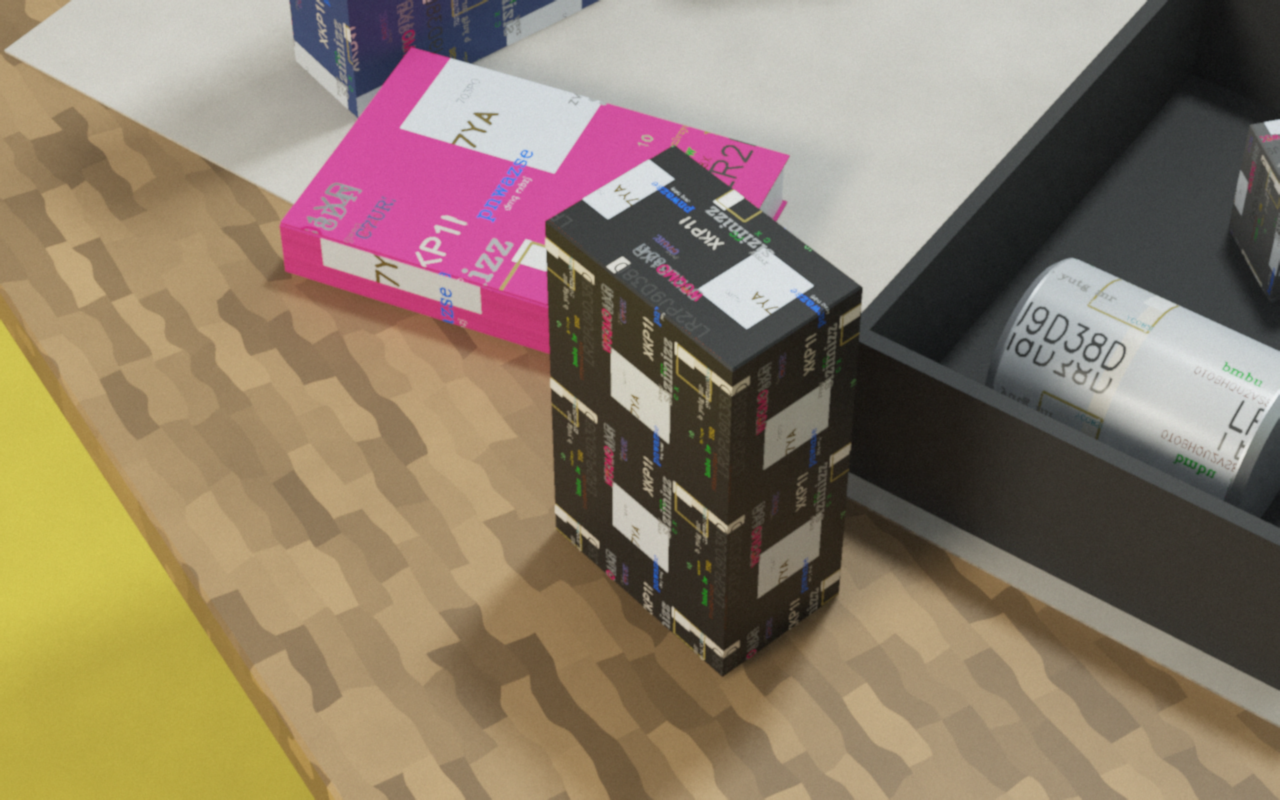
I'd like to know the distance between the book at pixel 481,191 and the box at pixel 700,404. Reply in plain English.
Just about 266 mm.
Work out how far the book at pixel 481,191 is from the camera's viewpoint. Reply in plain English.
About 1204 mm from the camera.
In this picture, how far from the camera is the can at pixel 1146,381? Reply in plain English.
1069 mm from the camera.
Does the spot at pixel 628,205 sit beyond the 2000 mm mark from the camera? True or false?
false
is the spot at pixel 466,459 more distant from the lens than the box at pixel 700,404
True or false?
true
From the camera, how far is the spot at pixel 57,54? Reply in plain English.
1309 mm, roughly.
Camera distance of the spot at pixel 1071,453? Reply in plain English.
It's roughly 1045 mm from the lens.
